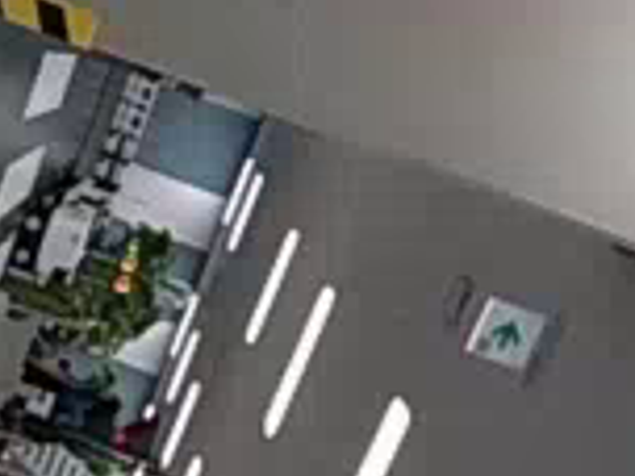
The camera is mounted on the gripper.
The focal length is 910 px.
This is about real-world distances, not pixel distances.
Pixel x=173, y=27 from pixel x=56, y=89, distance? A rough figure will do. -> 6.2m
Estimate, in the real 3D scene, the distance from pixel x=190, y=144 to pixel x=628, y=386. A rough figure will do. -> 11.0m
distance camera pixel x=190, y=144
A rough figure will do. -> 13.5m
